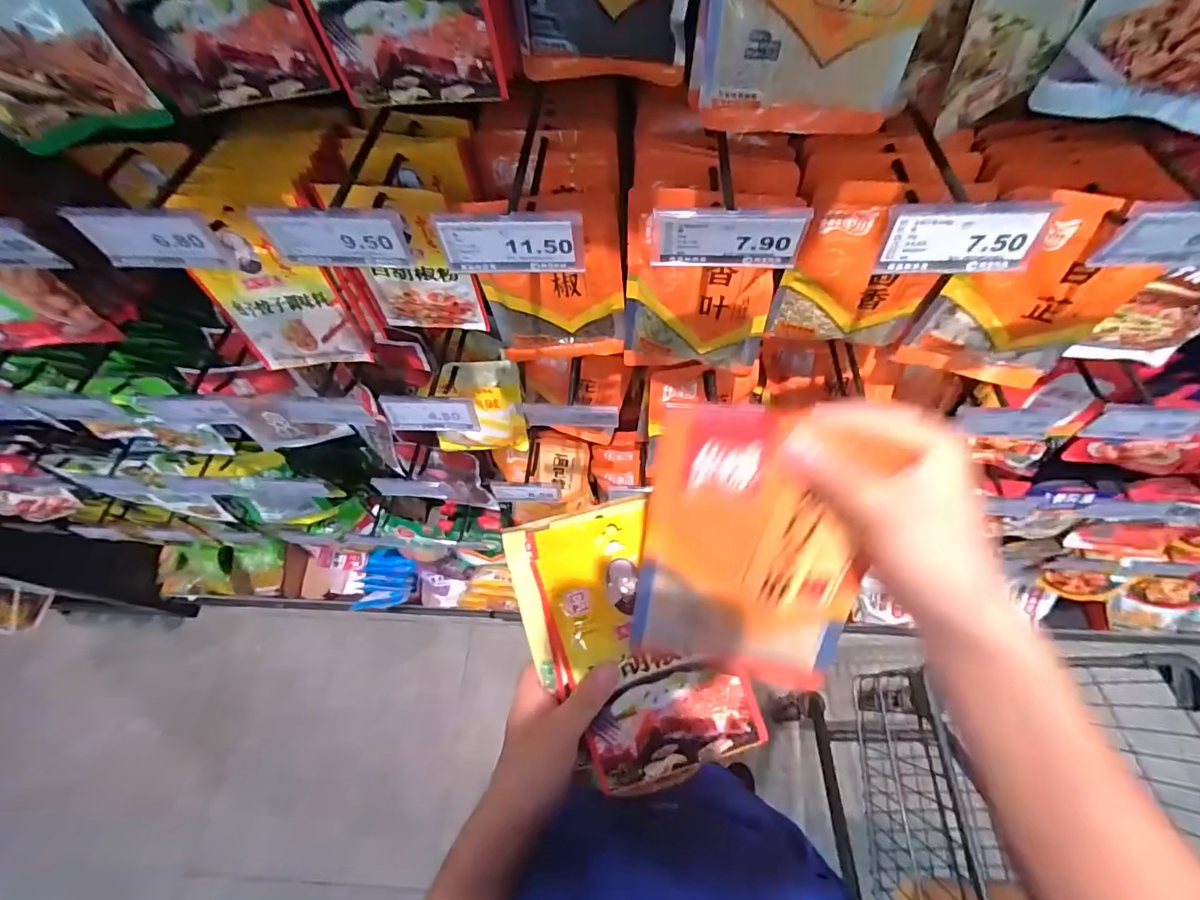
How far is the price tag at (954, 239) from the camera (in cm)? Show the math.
Opposite edges: (884, 241), (1043, 236)
Physical size ≈ 10.2 cm
Size in pixels = √((1043 − 884)² + (241 − 236)²) = 159 px
Focal length ≈ 510 px
Depth = focal length × physical size / size in pixels = 510 × 10.2 / 159 = 32.7 cm
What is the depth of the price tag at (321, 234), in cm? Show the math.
Opposite edges: (264, 235), (406, 237)
Physical size ≈ 10.0 cm
Size in pixels = √((406 − 264)² + (237 − 235)²) = 142 px
Depth = focal length × physical size / size in pixels = 510 × 10.0 / 142 = 35.9 cm
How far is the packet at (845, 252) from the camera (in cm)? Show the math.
Opposite edges: (781, 277), (937, 277)
Physical size ≈ 14.2 cm
Size in pixels = 937 − 781 = 156 px
Depth = focal length × physical size / size in pixels = 510 × 14.2 / 156 = 46.4 cm
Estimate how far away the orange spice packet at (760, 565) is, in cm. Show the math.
Opposite edges: (762, 406), (762, 683)
Physical size ≈ 16.6 cm
Size in pixels = 683 − 406 = 277 px
Depth = focal length × physical size / size in pixels = 510 × 16.6 / 277 = 30.6 cm
